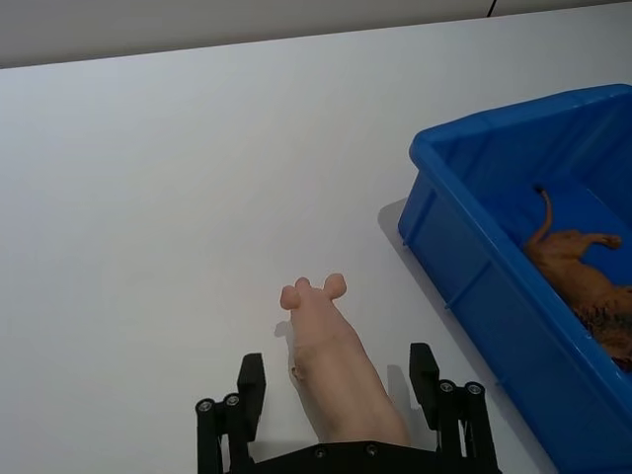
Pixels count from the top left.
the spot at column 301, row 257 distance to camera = 9.0 in
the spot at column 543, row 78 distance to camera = 15.0 in
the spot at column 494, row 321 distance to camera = 7.3 in
